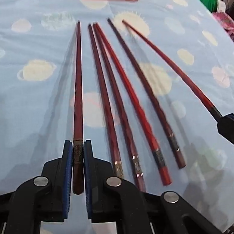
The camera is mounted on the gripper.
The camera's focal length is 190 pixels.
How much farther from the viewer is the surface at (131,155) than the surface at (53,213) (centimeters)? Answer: The surface at (131,155) is farther by 11.9 centimeters.
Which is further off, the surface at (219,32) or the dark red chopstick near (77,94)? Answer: The farther one is the surface at (219,32).
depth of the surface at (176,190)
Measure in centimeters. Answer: Roughly 18.2 centimeters from the viewpoint.
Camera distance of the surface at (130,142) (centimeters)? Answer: Estimated at 18.7 centimeters.
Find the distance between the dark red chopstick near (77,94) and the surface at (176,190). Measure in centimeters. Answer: It's about 14.8 centimeters.
